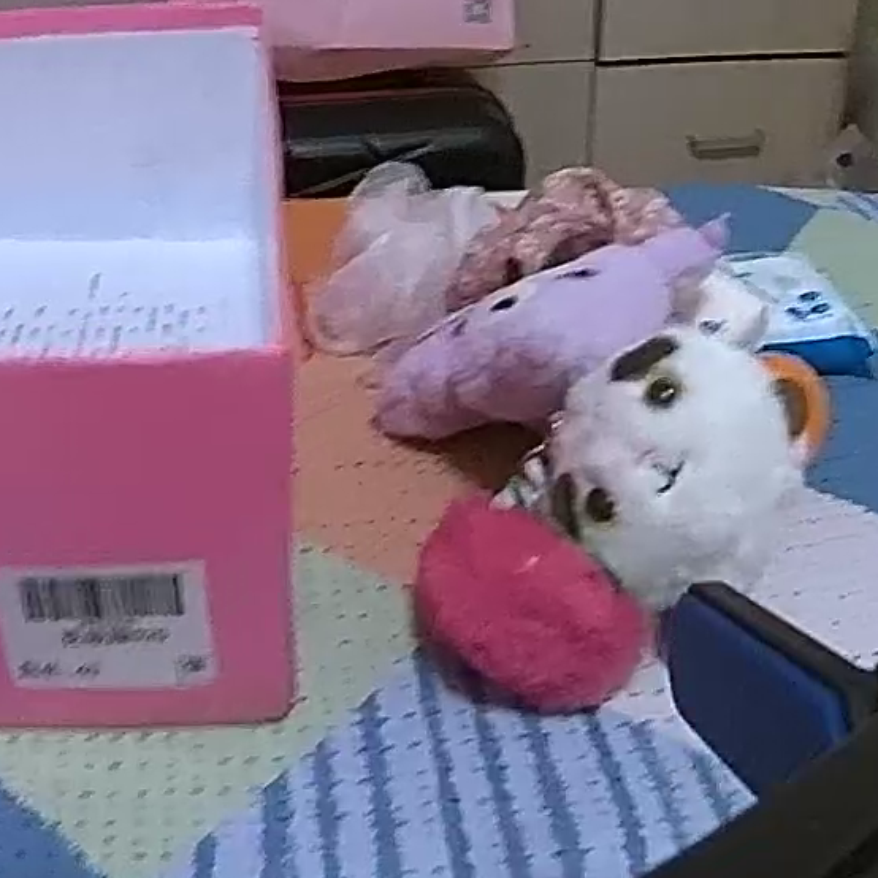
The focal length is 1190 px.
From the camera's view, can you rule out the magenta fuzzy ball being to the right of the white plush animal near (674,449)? yes
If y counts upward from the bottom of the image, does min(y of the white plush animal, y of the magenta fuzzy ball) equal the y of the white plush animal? no
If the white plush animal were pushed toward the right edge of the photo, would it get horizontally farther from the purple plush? yes
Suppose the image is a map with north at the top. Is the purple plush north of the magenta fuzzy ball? yes
